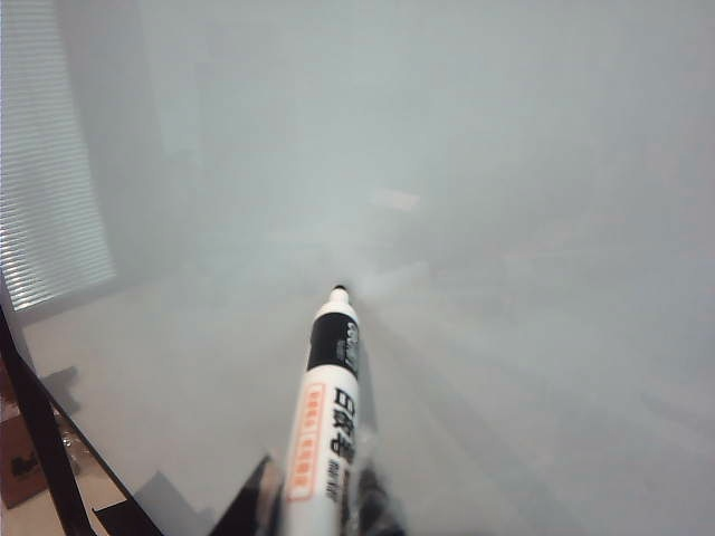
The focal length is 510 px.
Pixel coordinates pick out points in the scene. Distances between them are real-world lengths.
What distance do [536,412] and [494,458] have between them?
1.10 inches

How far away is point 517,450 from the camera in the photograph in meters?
0.159

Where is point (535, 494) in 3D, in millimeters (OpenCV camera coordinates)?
(54, 71, 160)

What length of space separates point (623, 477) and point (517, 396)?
3.3 cm

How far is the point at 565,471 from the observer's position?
5.90 inches

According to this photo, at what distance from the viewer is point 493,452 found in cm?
16.7

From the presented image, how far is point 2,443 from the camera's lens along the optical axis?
1.236m

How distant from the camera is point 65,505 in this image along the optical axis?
1.086 meters

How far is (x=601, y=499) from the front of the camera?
0.475 ft

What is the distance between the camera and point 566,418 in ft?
0.469

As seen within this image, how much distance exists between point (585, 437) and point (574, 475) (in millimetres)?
15

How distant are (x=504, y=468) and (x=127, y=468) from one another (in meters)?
0.467

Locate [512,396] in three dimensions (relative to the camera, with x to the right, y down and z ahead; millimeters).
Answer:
(45, 39, 153)

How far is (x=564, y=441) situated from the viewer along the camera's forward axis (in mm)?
146

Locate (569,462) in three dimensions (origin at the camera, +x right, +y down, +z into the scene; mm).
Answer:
(60, 57, 148)

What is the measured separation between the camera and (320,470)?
8.9 centimetres
